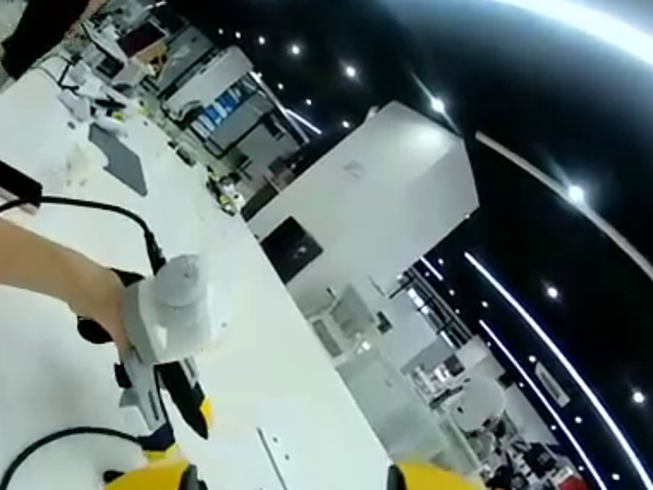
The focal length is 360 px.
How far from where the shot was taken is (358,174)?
11.183 feet

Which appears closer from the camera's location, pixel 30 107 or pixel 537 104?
pixel 30 107

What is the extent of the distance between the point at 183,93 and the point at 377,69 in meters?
2.593

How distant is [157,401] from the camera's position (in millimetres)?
246

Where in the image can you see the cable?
[12, 466]

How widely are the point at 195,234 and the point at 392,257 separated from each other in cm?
271.0

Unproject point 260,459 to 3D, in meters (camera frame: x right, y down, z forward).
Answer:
(-0.089, 0.303, 0.440)

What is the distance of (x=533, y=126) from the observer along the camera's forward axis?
8.424 feet

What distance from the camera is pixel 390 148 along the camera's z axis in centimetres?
339.8

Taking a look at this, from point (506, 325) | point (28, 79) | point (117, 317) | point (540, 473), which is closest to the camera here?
point (117, 317)

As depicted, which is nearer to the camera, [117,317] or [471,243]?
[117,317]

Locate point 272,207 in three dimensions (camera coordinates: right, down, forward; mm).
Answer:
(-542, -387, 3631)

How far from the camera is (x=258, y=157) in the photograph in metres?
4.544

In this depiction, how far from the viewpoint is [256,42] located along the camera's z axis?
477.9 cm

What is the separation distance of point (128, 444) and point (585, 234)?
3.828 meters

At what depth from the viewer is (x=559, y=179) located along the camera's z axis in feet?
8.364

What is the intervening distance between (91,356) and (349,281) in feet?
10.011

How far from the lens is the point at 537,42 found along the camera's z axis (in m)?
1.969
